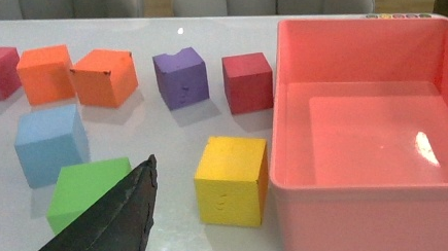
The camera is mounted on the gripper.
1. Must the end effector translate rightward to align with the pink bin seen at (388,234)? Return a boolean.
True
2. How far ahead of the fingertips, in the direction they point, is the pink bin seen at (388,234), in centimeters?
14.9 centimeters
